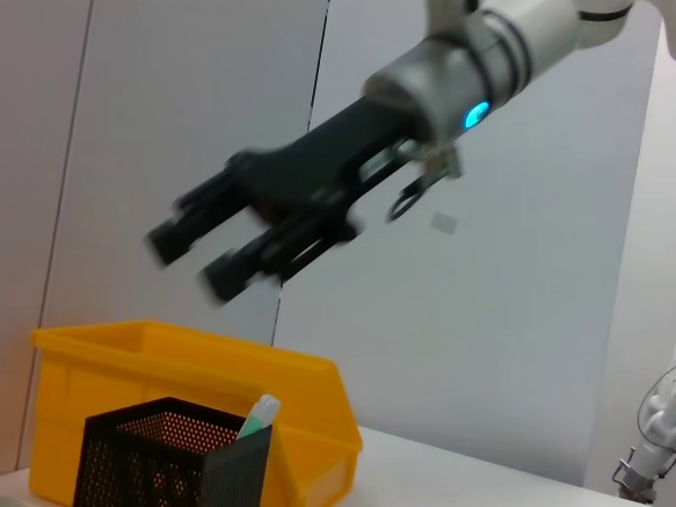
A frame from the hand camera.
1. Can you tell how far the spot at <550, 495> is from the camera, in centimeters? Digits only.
70.4
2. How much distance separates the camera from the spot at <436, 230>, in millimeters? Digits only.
857
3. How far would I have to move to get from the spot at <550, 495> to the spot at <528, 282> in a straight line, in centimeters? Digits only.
23.8
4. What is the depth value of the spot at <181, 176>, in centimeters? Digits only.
68.6
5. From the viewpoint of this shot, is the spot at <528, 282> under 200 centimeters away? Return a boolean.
true
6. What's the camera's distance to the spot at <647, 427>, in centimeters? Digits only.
181.3
